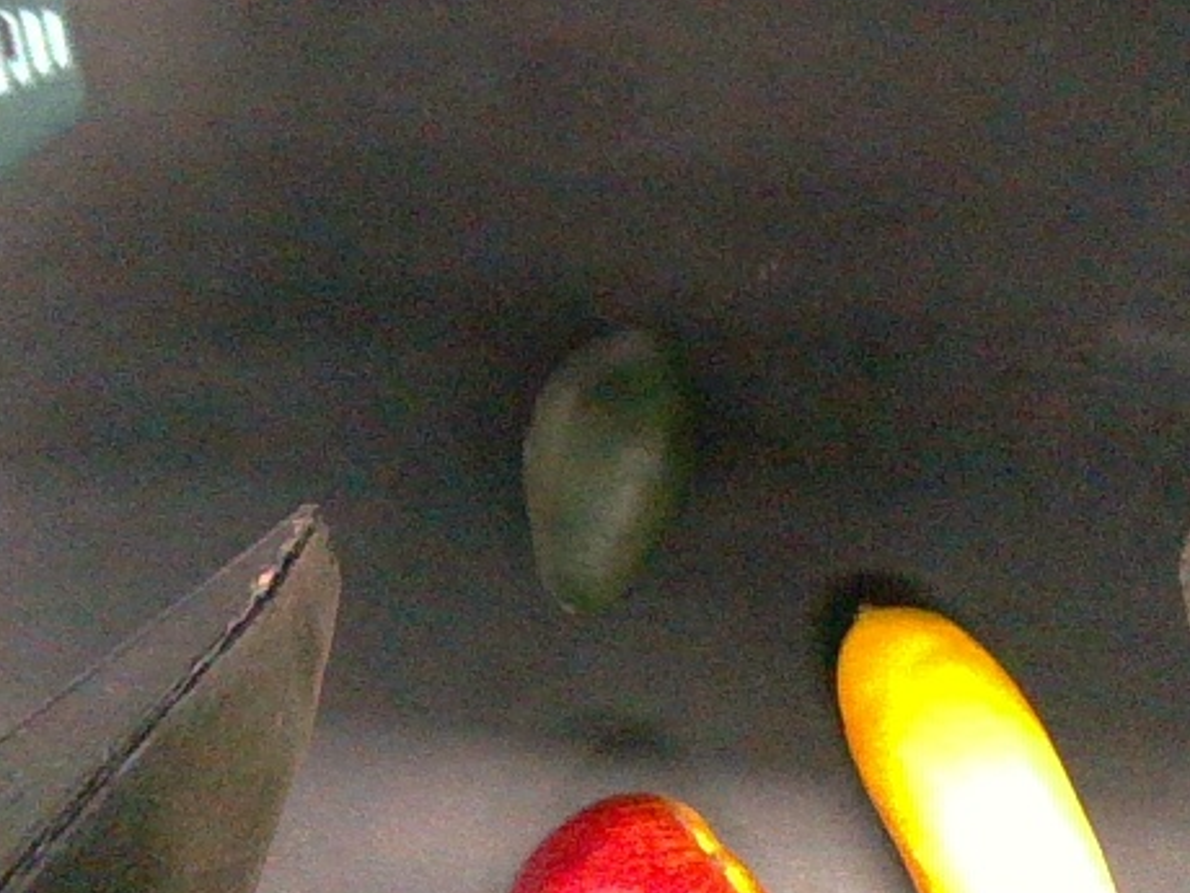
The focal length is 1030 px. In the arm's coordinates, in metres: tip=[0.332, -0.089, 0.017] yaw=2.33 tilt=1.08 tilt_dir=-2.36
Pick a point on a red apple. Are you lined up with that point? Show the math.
Red apple: pixel (635, 855)
Where the gripper would land, going straight down: (702, 809)
Error right in the image ~ -0.018 m
Error up in the image ~ -0.016 m
Image right, in the arm's axes = (cos(yaw), sin(yaw)) = (cos(2.33), sin(2.33)) = (-0.688, 0.725)
Image up, in the arm's axes = (-sin(yaw), cos(yaw)) = (-0.725, -0.688)
Move = error right * image right + error up * image up = -0.018 * (-0.688, 0.725) + (-0.016) * (-0.725, -0.688) = (0.024, -0.002) m
Target = tip + move = (0.332, -0.089) + (0.024, -0.002) = (0.356, -0.091) m
Length of the move = sqrt(0.024**2 + (-0.002)**2) = 0.024 m
Lined up (within 0.02 m)? 0.024 >= 0.02, so no
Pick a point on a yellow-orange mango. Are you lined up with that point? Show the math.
Yellow-orange mango: pixel (966, 757)
Where the gripper would land, going straight down: (702, 809)
Error right in the image ~ 0.071 m
Error up in the image ~ 0.008 m
Image right, in the arm's axes = (cos(yaw), sin(yaw)) = (cos(2.33), sin(2.33)) = (-0.688, 0.725)
Image up, in the arm's axes = (-sin(yaw), cos(yaw)) = (-0.725, -0.688)
Move = error right * image right + error up * image up = 0.071 * (-0.688, 0.725) + 0.008 * (-0.725, -0.688) = (-0.055, 0.046) m
Target = tip + move = (0.332, -0.089) + (-0.055, 0.046) = (0.277, -0.043) m
Length of the move = sqrt((-0.055)**2 + 0.046**2) = 0.072 m
Lined up (within 0.02 m)? 0.072 >= 0.02, so no
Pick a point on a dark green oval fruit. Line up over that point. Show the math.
Dark green oval fruit: pixel (604, 459)
Where the gripper would land, going straight down: (702, 809)
Error right in the image ~ -0.030 m
Error up in the image ~ 0.096 m
Image right, in the arm's axes = (cos(yaw), sin(yaw)) = (cos(2.33), sin(2.33)) = (-0.688, 0.725)
Image up, in the arm's axes = (-sin(yaw), cos(yaw)) = (-0.725, -0.688)
Move = error right * image right + error up * image up = -0.030 * (-0.688, 0.725) + 0.096 * (-0.725, -0.688) = (-0.049, -0.088) m
Target = tip + move = (0.332, -0.089) + (-0.049, -0.088) = (0.283, -0.177) m
Length of the move = sqrt((-0.049)**2 + (-0.088)**2) = 0.101 m
Lined up before the move (within 0.02 m)? 0.101 >= 0.02, so no
